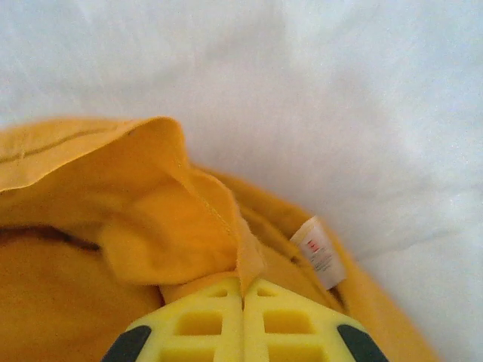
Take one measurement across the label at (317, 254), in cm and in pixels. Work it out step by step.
True size: about 1.6 cm
Endpoints: (309, 261), (332, 245)
Size in the image = sqrt((332 - 309)^2 + (261 - 245)^2) = 28 px
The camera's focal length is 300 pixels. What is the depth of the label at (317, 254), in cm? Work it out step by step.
Distance from the camera = focal length * true size / size in the image = 300 * 1.6 / 28 = 17.1 cm
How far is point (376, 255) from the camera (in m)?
0.186
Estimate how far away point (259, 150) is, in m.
0.205
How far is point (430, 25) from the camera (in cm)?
16.9
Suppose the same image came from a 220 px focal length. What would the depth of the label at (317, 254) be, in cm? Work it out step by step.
Distance from the camera = focal length * true size / size in the image = 220 * 1.6 / 28 = 12.6 cm
